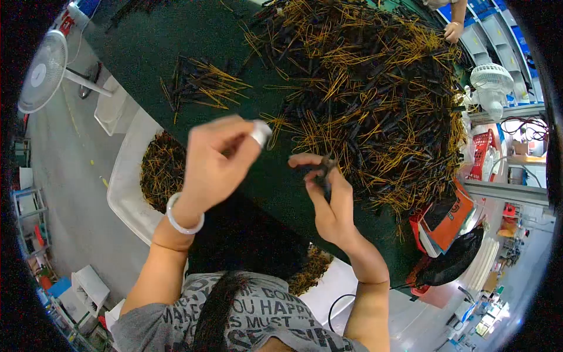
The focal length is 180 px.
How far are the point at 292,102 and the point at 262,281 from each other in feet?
1.26

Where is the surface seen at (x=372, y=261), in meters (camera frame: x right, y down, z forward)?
(0.161, 0.169, 0.278)

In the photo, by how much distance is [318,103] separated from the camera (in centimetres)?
33.5

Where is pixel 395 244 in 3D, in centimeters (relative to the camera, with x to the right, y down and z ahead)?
(30.1, 20.2, 39.7)

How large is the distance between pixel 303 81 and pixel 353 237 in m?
0.31

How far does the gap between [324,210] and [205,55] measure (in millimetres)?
392

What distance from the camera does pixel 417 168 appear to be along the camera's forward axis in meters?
0.30

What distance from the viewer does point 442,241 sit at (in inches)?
16.83

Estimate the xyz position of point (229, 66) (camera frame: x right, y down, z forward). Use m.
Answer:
(-0.120, -0.222, 0.321)

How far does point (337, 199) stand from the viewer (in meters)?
0.21

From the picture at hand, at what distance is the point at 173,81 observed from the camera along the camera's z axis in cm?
30.1

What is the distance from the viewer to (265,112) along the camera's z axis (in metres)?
0.33

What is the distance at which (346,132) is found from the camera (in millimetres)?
317

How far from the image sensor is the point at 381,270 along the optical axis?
11.54 inches

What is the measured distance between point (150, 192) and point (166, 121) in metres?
0.81

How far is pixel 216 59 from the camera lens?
1.034 feet
